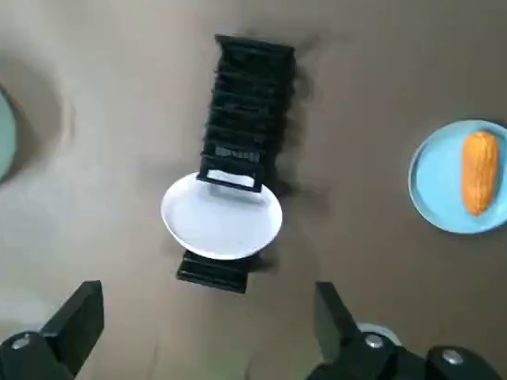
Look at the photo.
Between the corn at pixel (x=481, y=146) and the blue plate at pixel (x=436, y=165), what's the distance?
2.7 in

the depth at the corn at pixel (x=481, y=146)?
21.4 in

Measure longest side of the corn at pixel (x=481, y=146).
5.2 in

Could you estimate how far the blue plate at pixel (x=436, y=165) is from the camera?
23.2 in

